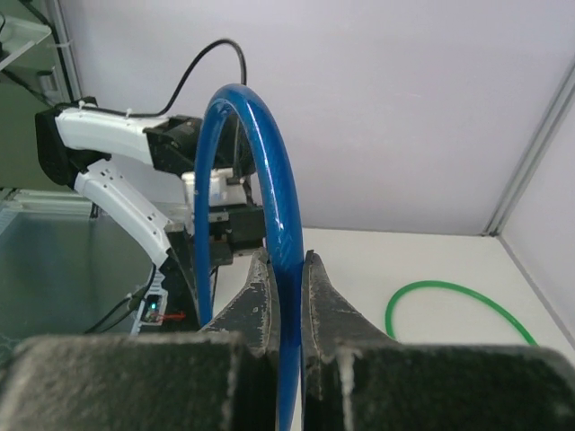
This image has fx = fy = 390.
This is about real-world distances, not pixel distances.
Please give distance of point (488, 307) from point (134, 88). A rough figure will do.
About 34 in, straight-line.
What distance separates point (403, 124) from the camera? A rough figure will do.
The depth is 34 in.
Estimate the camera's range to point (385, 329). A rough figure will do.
I'd say 29 in.
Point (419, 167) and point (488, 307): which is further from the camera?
Farther: point (419, 167)
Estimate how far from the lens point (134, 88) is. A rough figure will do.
Around 32 in.
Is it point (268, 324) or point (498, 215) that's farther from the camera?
Point (498, 215), by depth.
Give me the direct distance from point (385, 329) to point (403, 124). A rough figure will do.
That's roughly 17 in.
